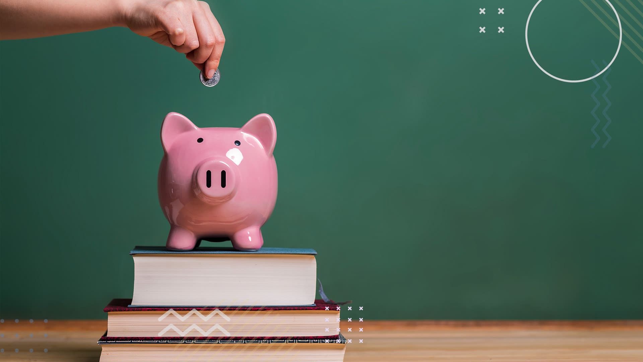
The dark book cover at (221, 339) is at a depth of 93.5 centimetres.
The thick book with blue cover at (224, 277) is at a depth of 95.9 centimetres.
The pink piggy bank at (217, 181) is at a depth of 94.1 centimetres.
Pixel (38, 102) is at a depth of 139.0 centimetres.
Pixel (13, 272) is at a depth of 136.1 centimetres.
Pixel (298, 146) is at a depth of 143.0 centimetres.
